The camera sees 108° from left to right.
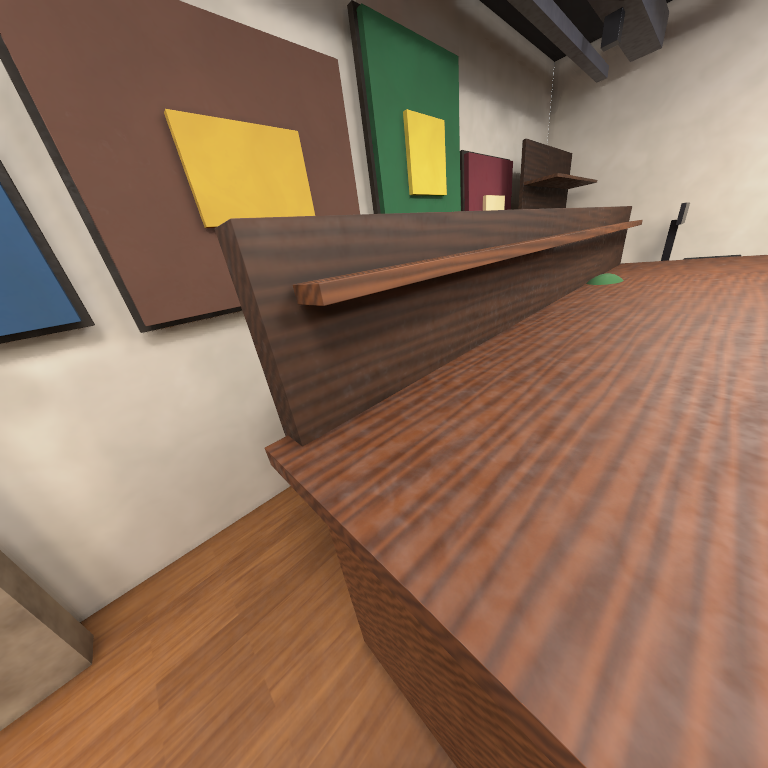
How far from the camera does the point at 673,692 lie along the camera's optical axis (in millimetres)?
317

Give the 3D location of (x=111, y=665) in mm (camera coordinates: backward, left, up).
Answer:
(-1371, 1339, -1383)

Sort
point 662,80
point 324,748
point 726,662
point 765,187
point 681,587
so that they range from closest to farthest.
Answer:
point 726,662, point 681,587, point 324,748, point 765,187, point 662,80

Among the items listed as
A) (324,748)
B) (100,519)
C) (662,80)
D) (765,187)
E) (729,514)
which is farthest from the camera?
(662,80)

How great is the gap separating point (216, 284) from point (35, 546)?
1579 mm

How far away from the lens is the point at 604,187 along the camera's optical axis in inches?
148.32

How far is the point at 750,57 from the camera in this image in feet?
8.897

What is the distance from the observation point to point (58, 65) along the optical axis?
3.358 ft

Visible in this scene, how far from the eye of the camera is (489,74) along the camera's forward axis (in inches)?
112.63

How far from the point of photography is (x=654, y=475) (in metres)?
0.582

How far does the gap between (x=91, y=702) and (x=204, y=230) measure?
2.258 meters

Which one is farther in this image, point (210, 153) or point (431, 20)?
point (431, 20)

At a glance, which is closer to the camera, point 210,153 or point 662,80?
point 210,153

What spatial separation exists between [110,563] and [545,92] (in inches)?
254.28

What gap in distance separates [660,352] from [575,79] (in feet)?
15.557

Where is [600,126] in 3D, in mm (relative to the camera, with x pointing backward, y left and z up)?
(-3584, -2781, 3308)

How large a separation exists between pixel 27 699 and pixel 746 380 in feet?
10.073

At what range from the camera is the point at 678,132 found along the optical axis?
3.174 meters

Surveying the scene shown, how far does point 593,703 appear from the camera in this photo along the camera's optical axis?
0.317m

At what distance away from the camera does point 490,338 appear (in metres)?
1.509

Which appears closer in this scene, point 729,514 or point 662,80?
point 729,514

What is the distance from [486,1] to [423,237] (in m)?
3.488

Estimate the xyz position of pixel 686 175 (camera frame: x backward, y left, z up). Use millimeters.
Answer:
(-3247, -3521, 2427)
